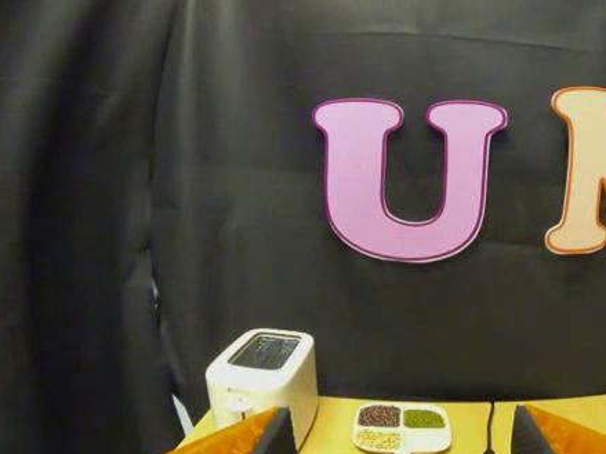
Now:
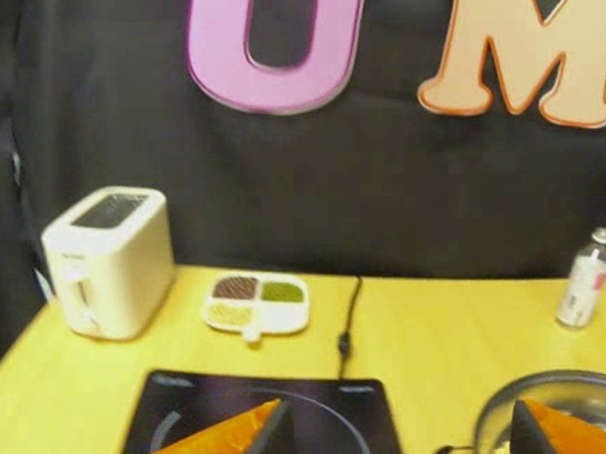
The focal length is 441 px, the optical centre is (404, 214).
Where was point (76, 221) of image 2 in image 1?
[233, 359]
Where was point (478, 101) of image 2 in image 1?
[597, 239]
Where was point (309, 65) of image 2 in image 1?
[444, 218]
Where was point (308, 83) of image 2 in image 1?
[445, 235]
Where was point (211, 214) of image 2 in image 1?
[353, 351]
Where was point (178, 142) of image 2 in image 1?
[319, 286]
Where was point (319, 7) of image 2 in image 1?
[449, 162]
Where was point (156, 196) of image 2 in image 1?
[306, 338]
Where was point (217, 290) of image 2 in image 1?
[362, 418]
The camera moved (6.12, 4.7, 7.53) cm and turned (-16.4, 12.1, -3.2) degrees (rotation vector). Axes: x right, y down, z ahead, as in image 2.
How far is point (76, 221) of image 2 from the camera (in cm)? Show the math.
Match in image 1: (233, 359)
Lens distortion: too large to triangulate
Depth ≈ 48.9 cm
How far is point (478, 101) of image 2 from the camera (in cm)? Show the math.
Match in image 1: (597, 239)
Lens distortion: too large to triangulate
Depth ≈ 64.8 cm
